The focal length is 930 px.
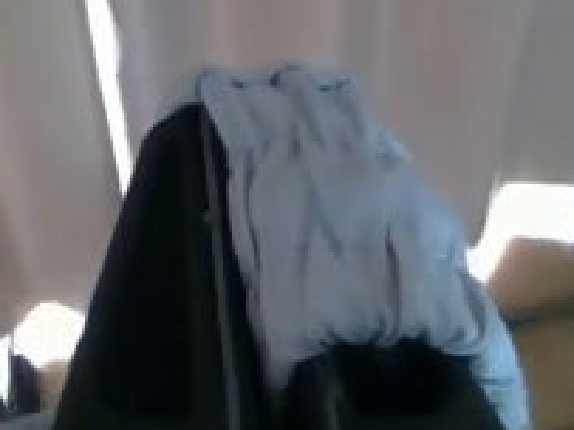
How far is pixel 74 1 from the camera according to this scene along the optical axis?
719 millimetres

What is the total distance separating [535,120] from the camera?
1.052 meters

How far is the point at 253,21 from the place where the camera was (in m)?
0.816

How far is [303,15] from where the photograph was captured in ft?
2.660

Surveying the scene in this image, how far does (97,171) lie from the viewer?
862 mm
